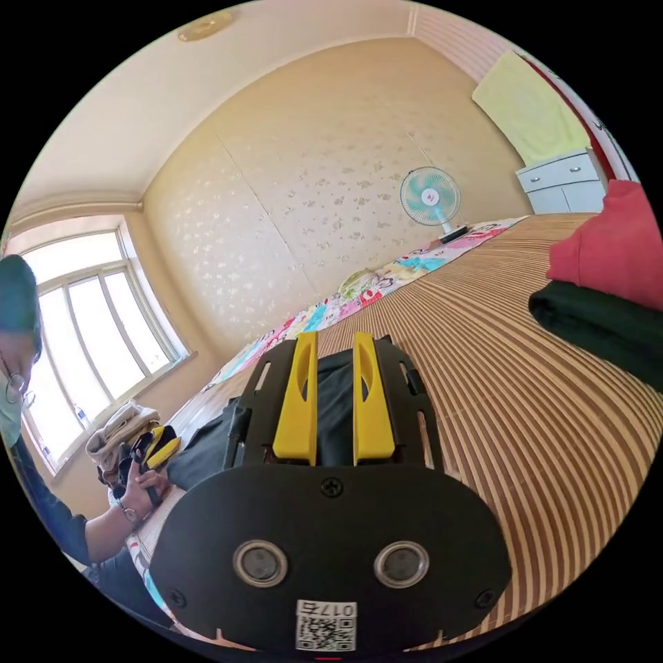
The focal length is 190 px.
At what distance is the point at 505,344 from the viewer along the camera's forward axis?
20.9 cm

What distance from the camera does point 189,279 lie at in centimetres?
184.0

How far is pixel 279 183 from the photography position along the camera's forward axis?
1360 mm

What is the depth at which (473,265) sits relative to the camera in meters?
0.51

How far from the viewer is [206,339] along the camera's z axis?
82.65 inches

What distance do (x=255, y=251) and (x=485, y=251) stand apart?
5.828ft

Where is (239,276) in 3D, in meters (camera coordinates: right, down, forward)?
(-0.930, -0.643, 1.758)

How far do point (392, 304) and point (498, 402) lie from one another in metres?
0.51

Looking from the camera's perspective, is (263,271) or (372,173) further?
(263,271)

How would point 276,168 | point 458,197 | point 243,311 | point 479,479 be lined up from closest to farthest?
1. point 479,479
2. point 458,197
3. point 276,168
4. point 243,311

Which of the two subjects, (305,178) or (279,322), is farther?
(279,322)

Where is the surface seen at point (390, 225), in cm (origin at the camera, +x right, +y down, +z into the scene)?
(48.8, -95.5, 140.2)

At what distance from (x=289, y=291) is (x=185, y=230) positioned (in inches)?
59.08

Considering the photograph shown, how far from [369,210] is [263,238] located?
0.97 metres

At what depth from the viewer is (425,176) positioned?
3.059ft

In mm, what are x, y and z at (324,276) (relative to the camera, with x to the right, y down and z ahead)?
(-61, -564, 1647)

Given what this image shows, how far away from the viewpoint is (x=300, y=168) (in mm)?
1289

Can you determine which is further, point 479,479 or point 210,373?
point 210,373

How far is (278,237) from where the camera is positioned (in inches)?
61.52

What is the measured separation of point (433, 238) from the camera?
4.533ft

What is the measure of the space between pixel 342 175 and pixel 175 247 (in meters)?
2.01

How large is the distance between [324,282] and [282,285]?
39.7cm

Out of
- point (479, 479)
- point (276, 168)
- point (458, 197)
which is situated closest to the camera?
point (479, 479)
